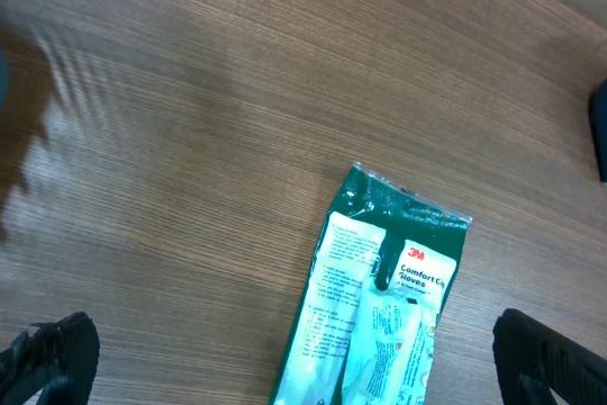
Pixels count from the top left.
The distance from the gripper fingertips to the package at (391, 236) is what in cm? Return JSON.
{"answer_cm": 23.3}
